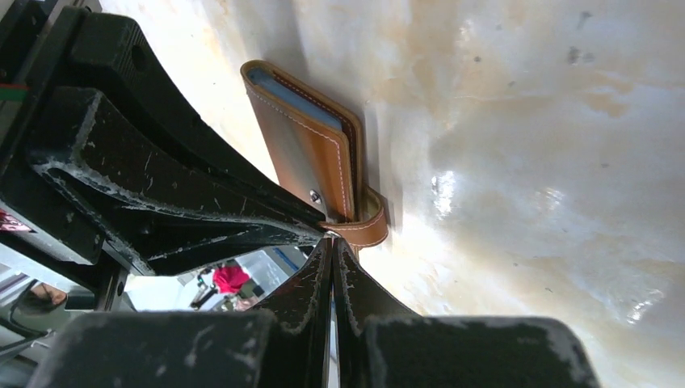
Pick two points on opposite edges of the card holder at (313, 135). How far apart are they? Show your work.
Real size ≈ 8.7 cm
Edge pixels: (292, 76), (354, 247)
Size in pixels = √((354 − 292)² + (247 − 76)²) = 182 px
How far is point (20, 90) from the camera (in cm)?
8.0
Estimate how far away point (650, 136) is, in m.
0.07
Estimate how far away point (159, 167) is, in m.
0.11
